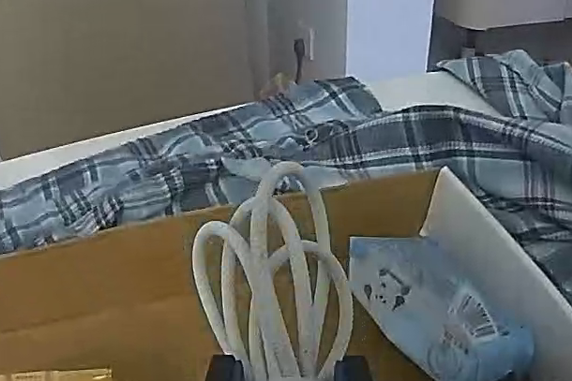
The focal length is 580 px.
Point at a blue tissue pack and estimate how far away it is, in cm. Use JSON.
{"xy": [410, 286], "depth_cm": 21.1}
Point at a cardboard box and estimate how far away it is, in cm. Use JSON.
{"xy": [112, 300], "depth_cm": 24.0}
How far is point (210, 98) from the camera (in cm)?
110.8
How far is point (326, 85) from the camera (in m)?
0.397
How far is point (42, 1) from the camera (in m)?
0.862
